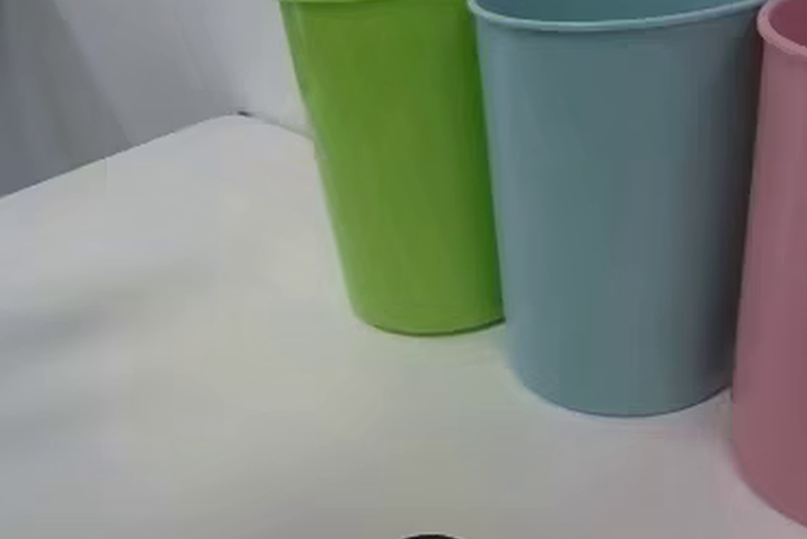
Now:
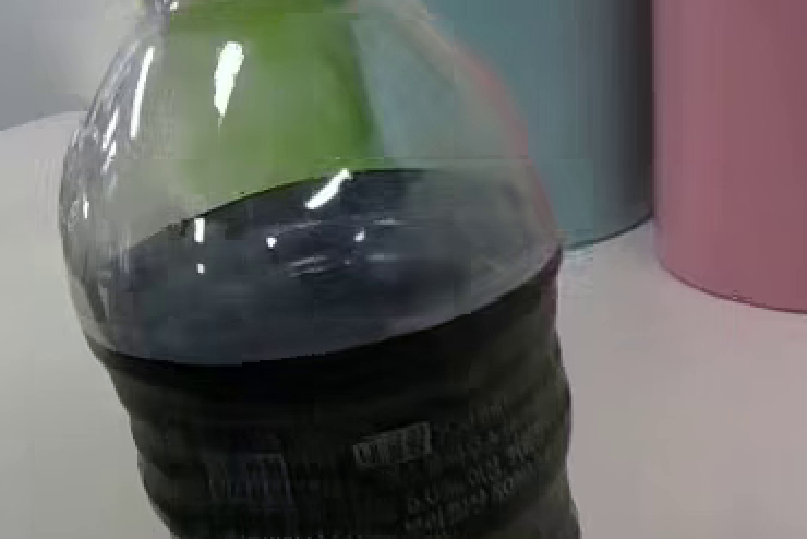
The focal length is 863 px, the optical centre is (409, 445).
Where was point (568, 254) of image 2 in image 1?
[654, 418]
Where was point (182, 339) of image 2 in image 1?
out of view
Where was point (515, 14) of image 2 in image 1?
[629, 243]
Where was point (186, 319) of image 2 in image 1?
out of view
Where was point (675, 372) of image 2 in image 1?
out of view
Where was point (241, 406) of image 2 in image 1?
out of view
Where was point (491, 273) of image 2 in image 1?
out of view
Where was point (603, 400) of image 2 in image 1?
out of view
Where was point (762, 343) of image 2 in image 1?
out of view
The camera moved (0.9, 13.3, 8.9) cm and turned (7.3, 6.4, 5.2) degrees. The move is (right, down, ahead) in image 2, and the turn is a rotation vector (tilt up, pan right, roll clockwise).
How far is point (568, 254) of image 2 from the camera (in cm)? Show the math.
In image 1: (654, 418)
Lens distortion: small
With the camera's turn undone = (654, 418) rotated by (-7.3, -6.4, -5.2) degrees = (555, 510)
Shift in y = 510 - 254 = 256 px
Pixels from centre = 510 - 445 = 65 px
Depth = (focal length × move down - pixels from centre × move ahead) / shift = (863 × 13.3 - 65 × 8.9) / 256 = (11477.9 - 578.5) / 256 = 10899.4 / 256 = 42.6 cm
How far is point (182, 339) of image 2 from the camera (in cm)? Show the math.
In image 1: out of view, so can't triangulate
Depth by eye ≈ 9.8 cm
